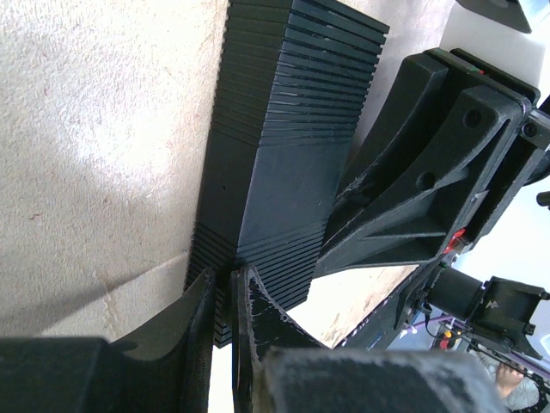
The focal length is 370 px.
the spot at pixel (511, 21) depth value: 16 centimetres
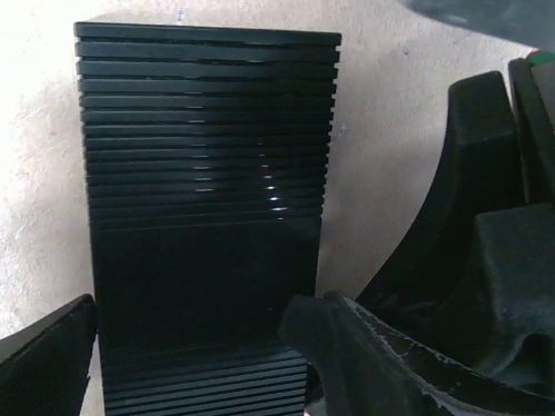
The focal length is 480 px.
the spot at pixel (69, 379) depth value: 12 centimetres
